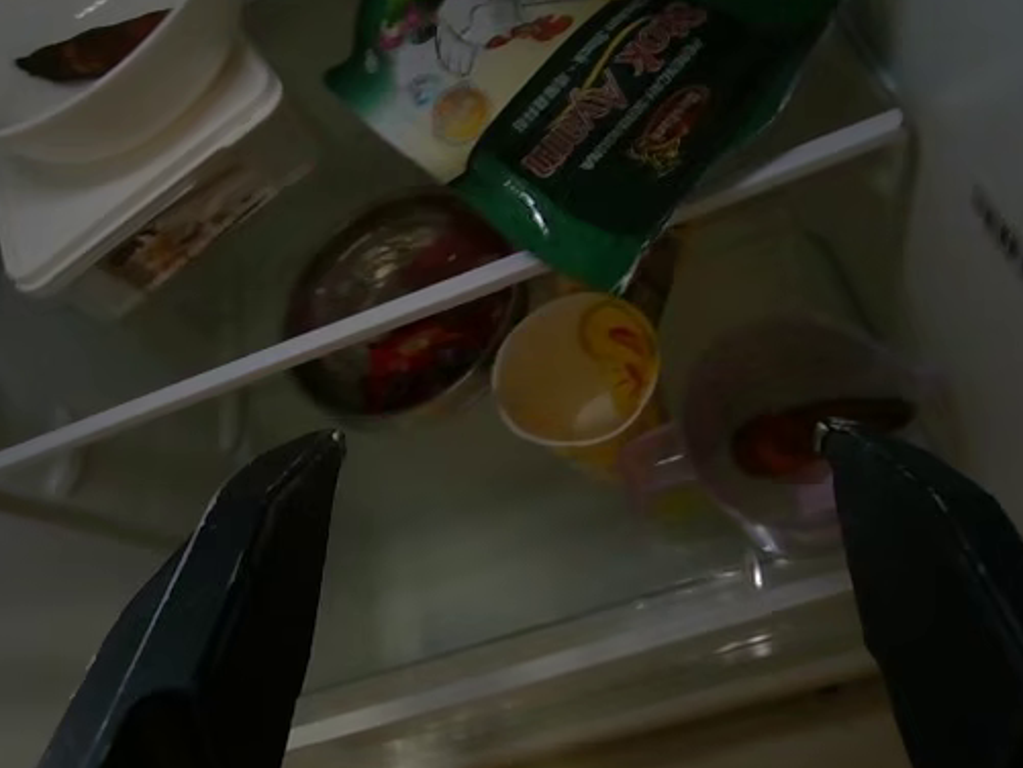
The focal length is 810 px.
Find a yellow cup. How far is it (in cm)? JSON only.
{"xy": [576, 372], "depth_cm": 43.7}
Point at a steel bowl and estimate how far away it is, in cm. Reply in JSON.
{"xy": [417, 240], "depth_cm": 54.2}
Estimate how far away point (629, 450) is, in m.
0.403
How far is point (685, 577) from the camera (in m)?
0.479
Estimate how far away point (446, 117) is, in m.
0.327
